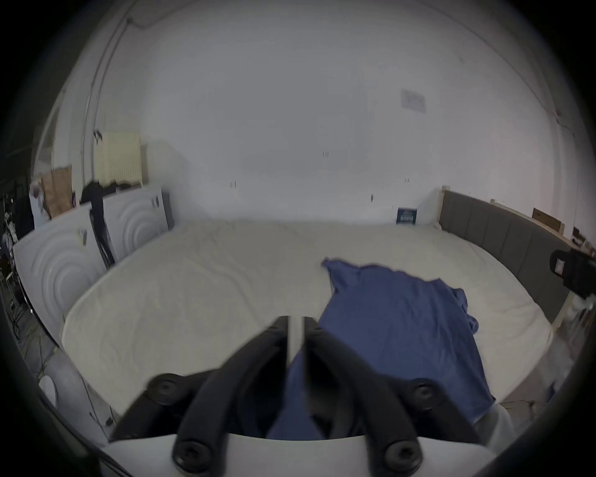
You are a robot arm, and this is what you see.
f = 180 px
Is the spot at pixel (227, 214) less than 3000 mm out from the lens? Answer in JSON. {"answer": true}
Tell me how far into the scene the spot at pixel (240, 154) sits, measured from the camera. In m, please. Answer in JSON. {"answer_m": 1.077}
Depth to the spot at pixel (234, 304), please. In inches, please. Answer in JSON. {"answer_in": 17.3}
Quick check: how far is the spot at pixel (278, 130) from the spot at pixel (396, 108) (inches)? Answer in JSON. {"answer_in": 33.4}
